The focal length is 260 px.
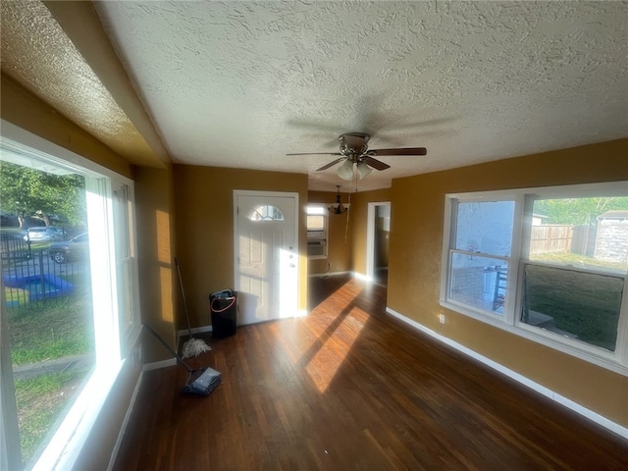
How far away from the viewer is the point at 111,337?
6.52 ft

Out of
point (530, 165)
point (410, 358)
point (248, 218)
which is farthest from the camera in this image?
point (248, 218)

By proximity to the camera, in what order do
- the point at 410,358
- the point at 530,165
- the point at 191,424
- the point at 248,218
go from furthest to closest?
the point at 248,218
the point at 410,358
the point at 530,165
the point at 191,424

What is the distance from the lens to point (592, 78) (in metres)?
1.17

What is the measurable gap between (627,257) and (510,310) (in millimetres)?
991

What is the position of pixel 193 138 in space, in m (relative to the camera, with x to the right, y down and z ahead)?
(-1.00, -0.81, 2.20)

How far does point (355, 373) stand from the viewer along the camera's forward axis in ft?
8.95

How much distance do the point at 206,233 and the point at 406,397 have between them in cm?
295

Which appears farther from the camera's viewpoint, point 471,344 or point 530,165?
point 471,344

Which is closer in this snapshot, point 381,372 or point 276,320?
point 381,372

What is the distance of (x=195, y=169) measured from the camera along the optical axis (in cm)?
339

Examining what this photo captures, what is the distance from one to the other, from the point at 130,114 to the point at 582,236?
3440mm

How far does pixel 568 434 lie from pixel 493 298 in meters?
1.27

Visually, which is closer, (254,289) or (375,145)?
(375,145)

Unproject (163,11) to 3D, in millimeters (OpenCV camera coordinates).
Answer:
(-471, -701, 824)

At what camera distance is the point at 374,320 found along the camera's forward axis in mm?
4102

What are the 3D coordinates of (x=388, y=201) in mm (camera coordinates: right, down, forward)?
(1603, -732, 5699)

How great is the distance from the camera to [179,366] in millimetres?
2822

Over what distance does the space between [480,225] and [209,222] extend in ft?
11.1

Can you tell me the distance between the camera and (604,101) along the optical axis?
139 cm

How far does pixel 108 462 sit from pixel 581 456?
10.4 feet

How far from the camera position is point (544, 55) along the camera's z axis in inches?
40.0

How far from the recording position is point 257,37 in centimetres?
96
